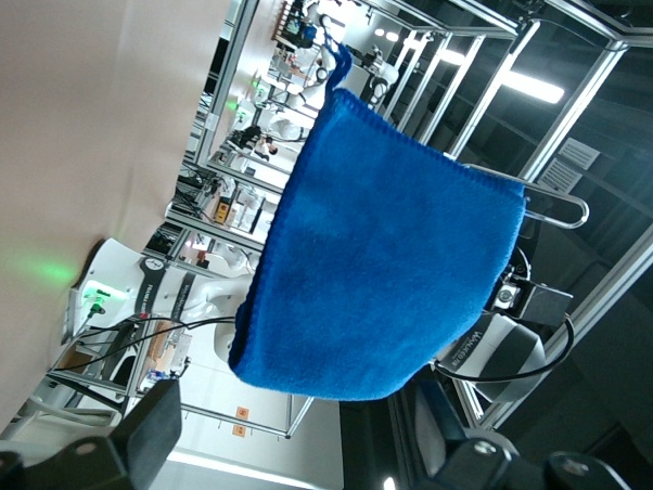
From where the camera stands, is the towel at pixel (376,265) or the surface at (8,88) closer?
the towel at pixel (376,265)
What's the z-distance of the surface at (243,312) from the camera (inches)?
around 6.6 in
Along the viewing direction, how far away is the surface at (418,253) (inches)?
around 6.5 in
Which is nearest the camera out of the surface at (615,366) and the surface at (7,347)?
the surface at (7,347)
